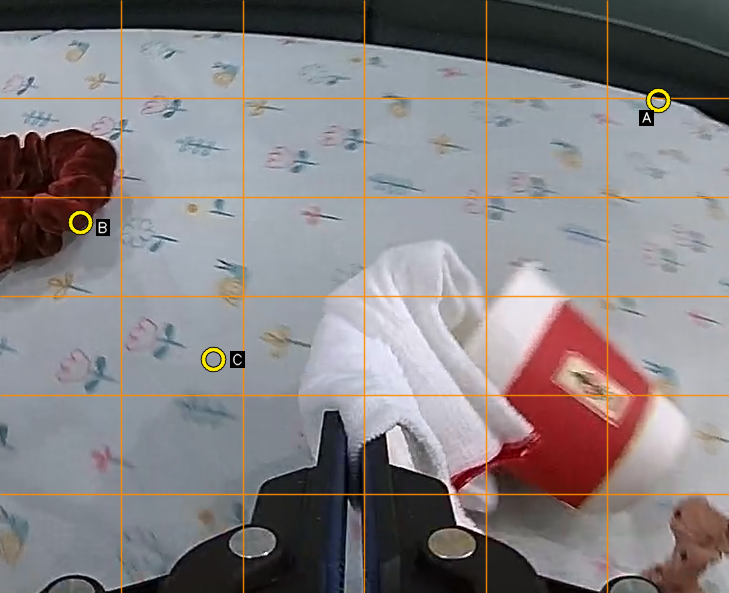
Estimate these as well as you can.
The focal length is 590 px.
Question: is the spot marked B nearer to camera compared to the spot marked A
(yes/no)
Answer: yes

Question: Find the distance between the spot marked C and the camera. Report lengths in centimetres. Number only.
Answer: 22.4

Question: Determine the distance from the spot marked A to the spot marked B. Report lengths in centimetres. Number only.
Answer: 36.1

